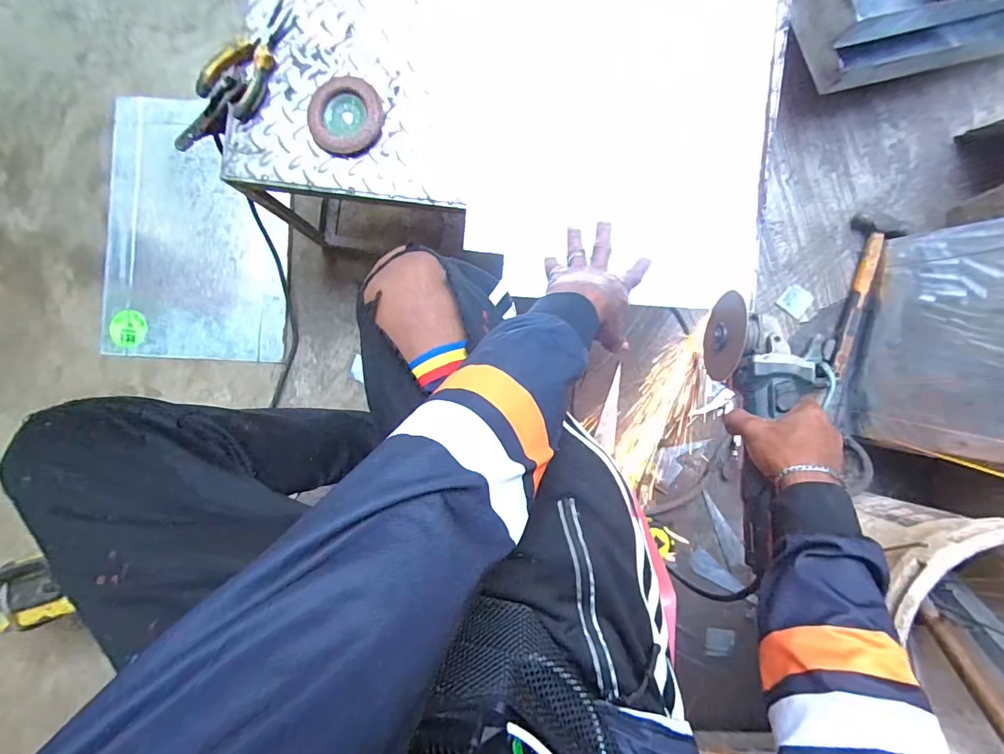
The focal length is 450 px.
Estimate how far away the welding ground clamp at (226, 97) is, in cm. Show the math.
Endpoints: (268, 42), (177, 150)
Real span ≈ 18.1 cm
Span in the image = √((268 - 177)² + (150 - 42)²) = 141 px
Distance = focal length × real span / span in the image = 450 × 18.1 / 141 = 57.8 cm
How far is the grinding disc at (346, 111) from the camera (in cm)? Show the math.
Endpoints: (345, 75), (345, 157)
Real span ≈ 10.1 cm
Span in the image = 157 - 75 = 82 px
Distance = focal length × real span / span in the image = 450 × 10.1 / 82 = 55.4 cm
